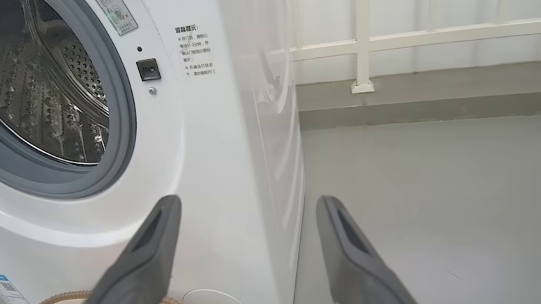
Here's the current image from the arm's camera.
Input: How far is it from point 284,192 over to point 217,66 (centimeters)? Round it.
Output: 29
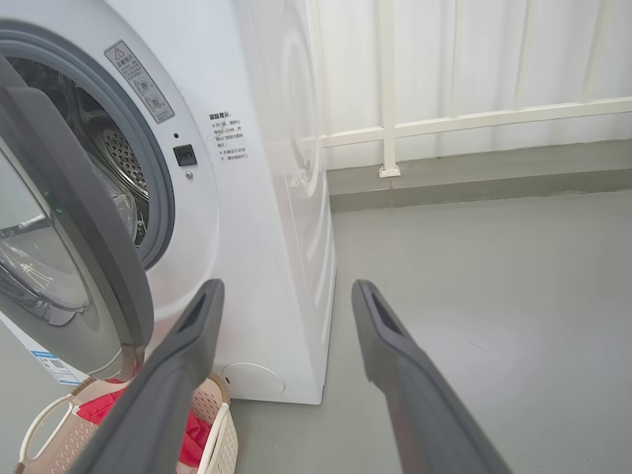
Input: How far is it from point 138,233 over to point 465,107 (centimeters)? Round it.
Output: 109
